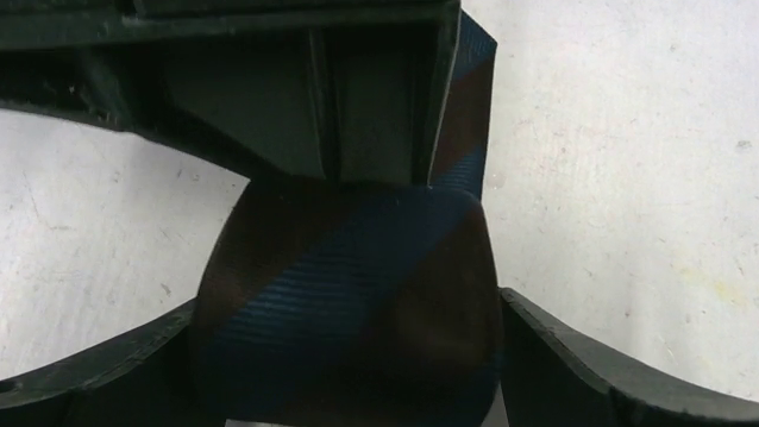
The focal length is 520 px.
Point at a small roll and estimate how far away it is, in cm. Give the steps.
Position in the image: (347, 333)
Edges: (199, 298), (499, 318)
Apparent size = sqrt((499 - 199)^2 + (318 - 298)^2) = 301 px
True size ≈ 5.7 cm
Depth = focal length * true size / apparent size = 520 * 5.7 / 301 = 9.8 cm
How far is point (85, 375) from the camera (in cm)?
8.0
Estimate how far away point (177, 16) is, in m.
0.076
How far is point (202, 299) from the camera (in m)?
0.097
